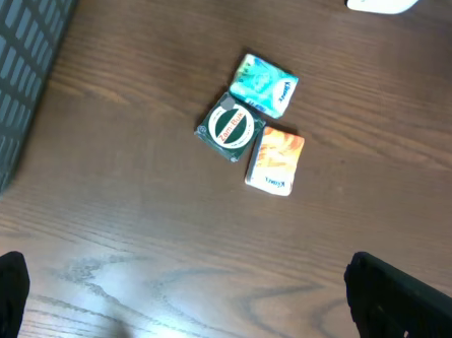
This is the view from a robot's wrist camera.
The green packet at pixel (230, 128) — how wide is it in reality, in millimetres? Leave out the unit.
63
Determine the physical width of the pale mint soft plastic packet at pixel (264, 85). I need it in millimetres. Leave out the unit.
72
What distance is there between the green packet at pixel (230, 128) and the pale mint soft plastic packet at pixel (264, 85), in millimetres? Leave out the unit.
67
